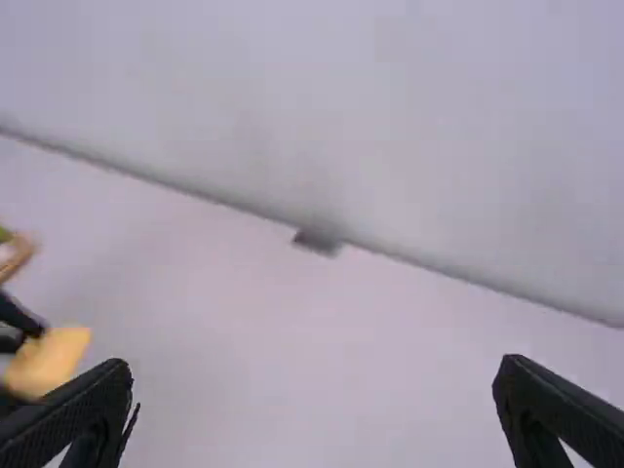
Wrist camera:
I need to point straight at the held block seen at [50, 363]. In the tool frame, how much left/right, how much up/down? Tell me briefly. You'd move 13.0 centimetres left and 6.3 centimetres down.
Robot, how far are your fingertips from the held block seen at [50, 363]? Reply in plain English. Straight-line range from the fingertips to the held block seen at [50, 363]: 16.0 centimetres.
